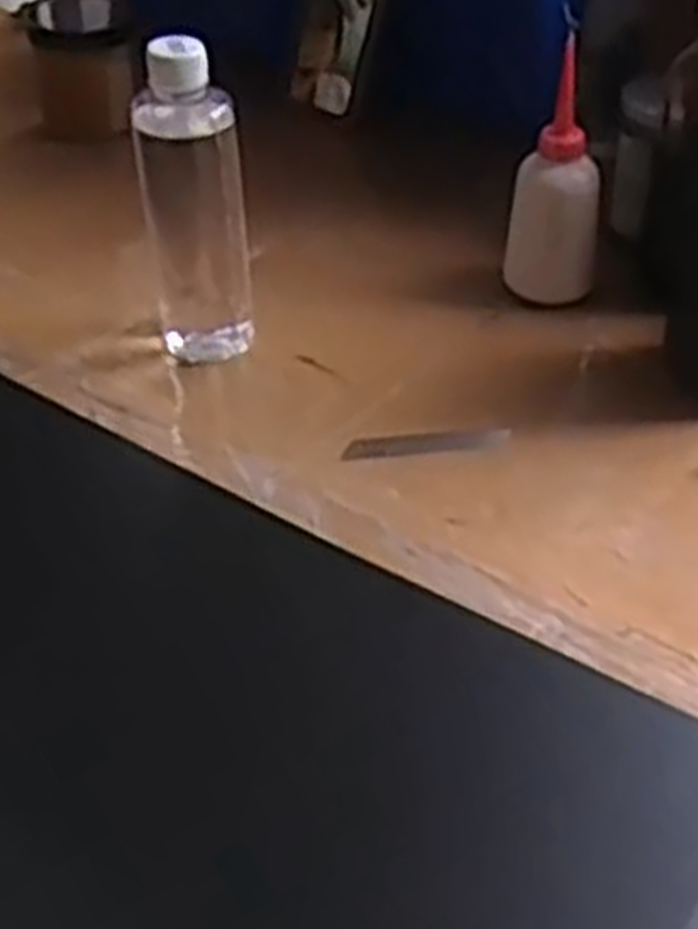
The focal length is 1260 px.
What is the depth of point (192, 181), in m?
0.727
